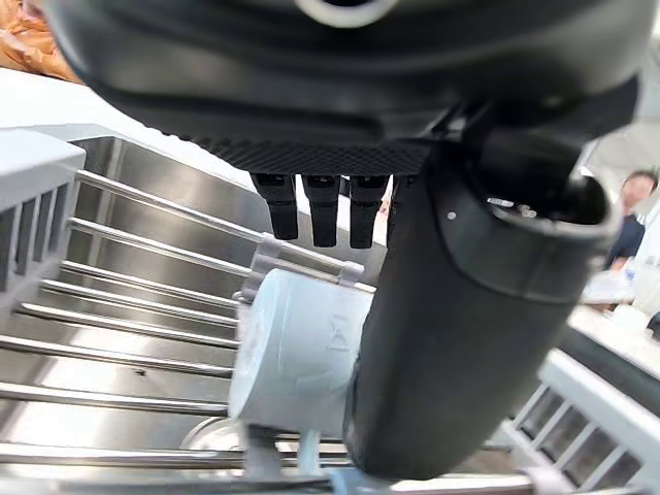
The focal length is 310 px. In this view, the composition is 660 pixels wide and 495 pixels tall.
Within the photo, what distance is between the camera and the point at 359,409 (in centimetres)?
7.5

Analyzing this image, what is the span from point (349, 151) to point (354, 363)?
6.1 cm

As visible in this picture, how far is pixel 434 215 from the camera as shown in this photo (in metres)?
0.05

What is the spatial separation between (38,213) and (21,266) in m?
0.03

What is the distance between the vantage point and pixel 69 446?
108 mm

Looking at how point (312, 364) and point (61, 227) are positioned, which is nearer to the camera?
point (312, 364)

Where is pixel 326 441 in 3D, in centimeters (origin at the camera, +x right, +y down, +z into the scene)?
(-0.7, 6.5, 11.0)

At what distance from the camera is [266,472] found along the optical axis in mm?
82

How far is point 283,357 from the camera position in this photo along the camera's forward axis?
99 millimetres

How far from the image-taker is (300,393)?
0.10 metres

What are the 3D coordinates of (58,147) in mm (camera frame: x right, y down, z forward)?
(-155, -61, 164)

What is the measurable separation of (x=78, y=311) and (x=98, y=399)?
83mm

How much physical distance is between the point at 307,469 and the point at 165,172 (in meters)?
0.32

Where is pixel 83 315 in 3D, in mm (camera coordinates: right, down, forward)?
(-153, 31, 178)

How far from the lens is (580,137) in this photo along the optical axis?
4.6 cm

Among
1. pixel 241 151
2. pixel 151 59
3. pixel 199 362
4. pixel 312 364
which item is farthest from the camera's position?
pixel 199 362

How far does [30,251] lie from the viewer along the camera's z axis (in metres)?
0.15

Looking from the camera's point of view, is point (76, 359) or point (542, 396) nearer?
point (76, 359)

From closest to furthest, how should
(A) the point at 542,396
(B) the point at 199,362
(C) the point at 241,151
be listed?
(C) the point at 241,151 < (B) the point at 199,362 < (A) the point at 542,396

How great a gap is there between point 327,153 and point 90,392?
0.485ft

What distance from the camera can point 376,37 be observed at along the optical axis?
0.131 feet

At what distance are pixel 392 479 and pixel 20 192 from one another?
0.18 m

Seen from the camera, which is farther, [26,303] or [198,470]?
[26,303]
